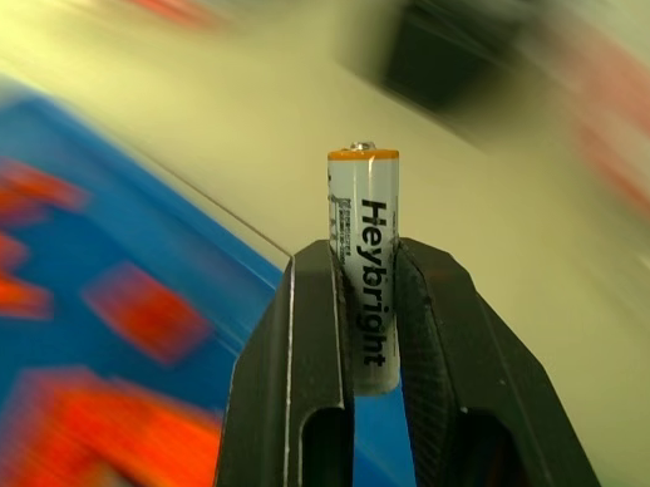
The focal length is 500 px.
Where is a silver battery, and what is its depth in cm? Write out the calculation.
Pixel: (364, 279)
Edge pixels: (363, 143), (364, 395)
Span in pixels = √((364 − 363)² + (395 − 143)²) = 252 px
Actual span ≈ 4.7 cm
Depth = focal length × actual span ÷ span in pixels = 500 × 4.7 ÷ 252 = 9.3 cm
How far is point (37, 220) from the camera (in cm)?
26.9
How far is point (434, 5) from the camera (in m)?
0.377
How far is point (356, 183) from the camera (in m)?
0.086
